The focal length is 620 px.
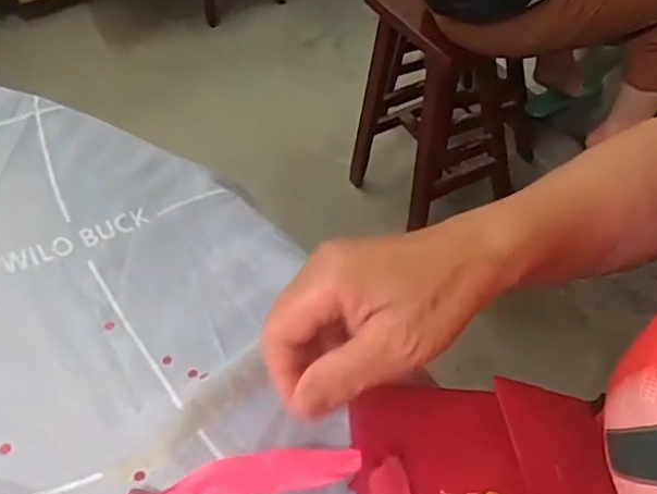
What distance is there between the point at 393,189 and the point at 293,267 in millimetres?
1485

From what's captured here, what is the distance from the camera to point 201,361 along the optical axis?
349mm

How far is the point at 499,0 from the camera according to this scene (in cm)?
102.8

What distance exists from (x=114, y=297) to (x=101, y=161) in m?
0.142

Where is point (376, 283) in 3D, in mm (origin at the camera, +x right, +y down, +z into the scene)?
(22, 16, 271)

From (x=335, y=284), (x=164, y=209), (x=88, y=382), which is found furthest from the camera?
(x=164, y=209)

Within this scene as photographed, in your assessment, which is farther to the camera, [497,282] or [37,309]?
[37,309]

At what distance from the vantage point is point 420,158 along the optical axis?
1.459 m

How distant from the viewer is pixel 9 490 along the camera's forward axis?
1.009ft

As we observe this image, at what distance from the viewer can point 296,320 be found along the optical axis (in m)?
0.280

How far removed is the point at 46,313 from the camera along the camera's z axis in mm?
387

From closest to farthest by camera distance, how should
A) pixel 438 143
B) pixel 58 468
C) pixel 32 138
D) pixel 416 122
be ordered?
pixel 58 468 < pixel 32 138 < pixel 438 143 < pixel 416 122

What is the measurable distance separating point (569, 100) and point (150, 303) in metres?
1.548

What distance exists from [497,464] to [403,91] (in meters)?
1.463

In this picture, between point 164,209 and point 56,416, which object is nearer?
point 56,416

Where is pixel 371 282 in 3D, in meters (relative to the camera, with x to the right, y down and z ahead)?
(0.019, 0.016, 0.271)

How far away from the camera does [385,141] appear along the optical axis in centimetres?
173.2

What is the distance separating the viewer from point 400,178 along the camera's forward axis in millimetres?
1827

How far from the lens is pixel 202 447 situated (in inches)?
12.39

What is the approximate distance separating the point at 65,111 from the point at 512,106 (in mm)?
1344

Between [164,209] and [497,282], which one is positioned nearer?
[497,282]

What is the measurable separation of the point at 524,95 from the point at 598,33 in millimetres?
461

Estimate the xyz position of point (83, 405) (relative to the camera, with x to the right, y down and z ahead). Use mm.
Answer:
(-130, 85, 340)
